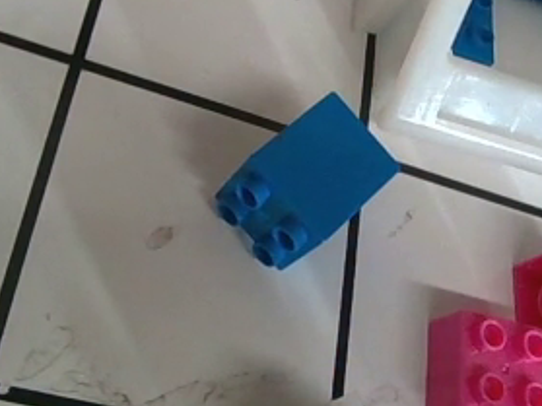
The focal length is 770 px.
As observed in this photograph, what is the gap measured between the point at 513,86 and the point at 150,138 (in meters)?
0.116

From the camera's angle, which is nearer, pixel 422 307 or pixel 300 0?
pixel 422 307

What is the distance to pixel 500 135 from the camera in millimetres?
249

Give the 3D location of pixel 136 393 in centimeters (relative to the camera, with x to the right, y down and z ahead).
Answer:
(-3.6, 5.1, 21.1)

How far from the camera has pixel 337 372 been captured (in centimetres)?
23.5

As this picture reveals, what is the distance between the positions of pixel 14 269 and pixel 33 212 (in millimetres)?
17

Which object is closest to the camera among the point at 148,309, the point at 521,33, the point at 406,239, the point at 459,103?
the point at 148,309

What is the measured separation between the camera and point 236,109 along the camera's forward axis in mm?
253

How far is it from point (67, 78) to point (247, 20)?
69 mm

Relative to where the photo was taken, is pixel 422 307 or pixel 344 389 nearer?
pixel 344 389

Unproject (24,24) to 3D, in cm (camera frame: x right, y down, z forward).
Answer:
(-7.6, -5.5, 23.5)

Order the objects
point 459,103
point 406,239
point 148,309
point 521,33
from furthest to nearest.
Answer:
point 521,33
point 406,239
point 459,103
point 148,309

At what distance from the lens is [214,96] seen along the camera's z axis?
9.93 inches

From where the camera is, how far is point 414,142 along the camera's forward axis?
0.277 m

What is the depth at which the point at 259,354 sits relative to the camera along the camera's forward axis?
0.747 ft

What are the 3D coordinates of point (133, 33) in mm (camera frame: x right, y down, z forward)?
(-45, -55, 248)

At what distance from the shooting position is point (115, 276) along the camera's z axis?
21.9 cm

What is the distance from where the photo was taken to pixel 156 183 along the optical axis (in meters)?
0.234

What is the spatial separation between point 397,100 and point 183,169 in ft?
0.228

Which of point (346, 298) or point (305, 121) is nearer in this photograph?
point (305, 121)

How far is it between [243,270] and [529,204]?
0.120 metres

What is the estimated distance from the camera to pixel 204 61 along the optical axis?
10.05 inches

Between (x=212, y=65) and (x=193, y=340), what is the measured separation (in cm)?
9.2
